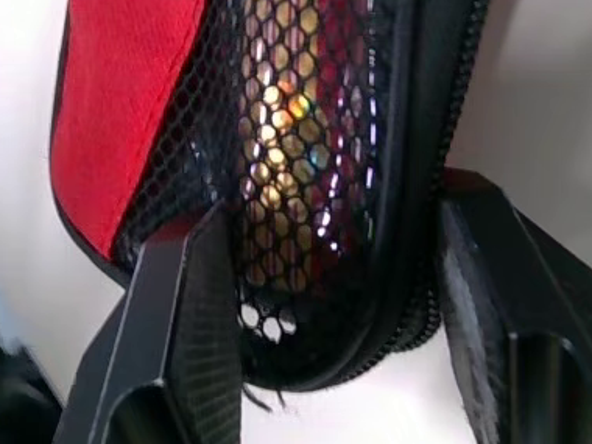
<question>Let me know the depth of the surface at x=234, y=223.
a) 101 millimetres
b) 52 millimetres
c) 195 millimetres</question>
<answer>a</answer>
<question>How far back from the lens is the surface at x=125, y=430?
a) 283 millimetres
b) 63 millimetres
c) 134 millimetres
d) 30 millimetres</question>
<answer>b</answer>
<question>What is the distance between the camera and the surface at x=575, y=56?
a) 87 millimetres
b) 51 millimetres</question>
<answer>a</answer>
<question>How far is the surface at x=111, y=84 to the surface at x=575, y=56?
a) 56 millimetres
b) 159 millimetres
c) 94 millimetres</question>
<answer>c</answer>
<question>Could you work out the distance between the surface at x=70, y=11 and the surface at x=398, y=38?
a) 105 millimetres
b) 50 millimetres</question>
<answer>a</answer>
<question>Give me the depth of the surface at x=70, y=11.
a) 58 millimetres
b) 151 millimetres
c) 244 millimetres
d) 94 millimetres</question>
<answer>b</answer>
